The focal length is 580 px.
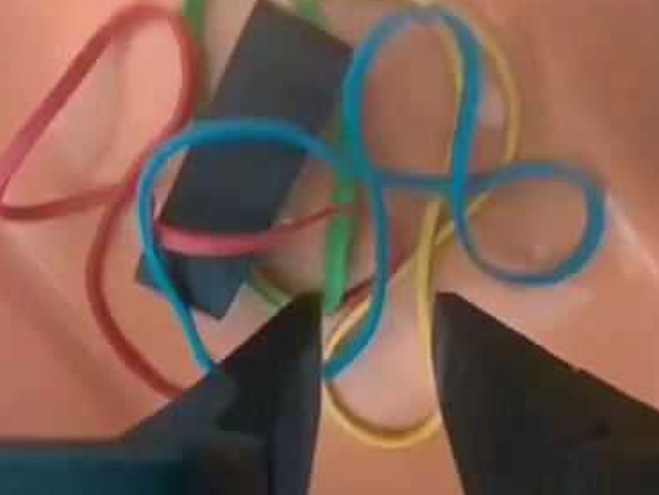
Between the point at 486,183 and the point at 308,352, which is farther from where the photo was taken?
the point at 486,183

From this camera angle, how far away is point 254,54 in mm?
104

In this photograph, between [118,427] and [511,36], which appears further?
[118,427]

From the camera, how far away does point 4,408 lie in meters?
0.110

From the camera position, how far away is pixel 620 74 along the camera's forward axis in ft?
0.358

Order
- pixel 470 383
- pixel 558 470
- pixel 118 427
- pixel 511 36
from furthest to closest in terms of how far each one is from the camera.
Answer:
pixel 118 427, pixel 511 36, pixel 470 383, pixel 558 470

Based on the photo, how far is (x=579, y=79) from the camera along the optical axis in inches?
4.34

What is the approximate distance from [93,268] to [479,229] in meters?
0.085

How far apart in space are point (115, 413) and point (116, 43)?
0.264 feet

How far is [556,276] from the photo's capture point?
0.121 meters

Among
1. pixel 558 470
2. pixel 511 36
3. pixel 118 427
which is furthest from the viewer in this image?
pixel 118 427

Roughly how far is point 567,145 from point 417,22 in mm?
38

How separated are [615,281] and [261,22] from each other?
88 millimetres

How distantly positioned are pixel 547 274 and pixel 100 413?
0.101 m

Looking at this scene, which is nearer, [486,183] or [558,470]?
[558,470]

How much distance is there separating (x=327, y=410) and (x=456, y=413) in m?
0.051

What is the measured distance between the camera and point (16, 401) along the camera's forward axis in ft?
0.370

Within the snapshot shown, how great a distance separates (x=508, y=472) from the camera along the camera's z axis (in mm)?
76

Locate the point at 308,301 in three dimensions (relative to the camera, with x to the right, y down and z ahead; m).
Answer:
(-0.004, 0.009, 0.100)

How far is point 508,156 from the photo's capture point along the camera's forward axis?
0.115 m

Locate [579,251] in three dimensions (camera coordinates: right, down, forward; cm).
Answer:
(5.1, 0.1, 11.9)

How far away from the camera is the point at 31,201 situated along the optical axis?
0.418 ft

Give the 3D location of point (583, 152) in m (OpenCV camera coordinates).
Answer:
(0.050, -0.019, 0.115)
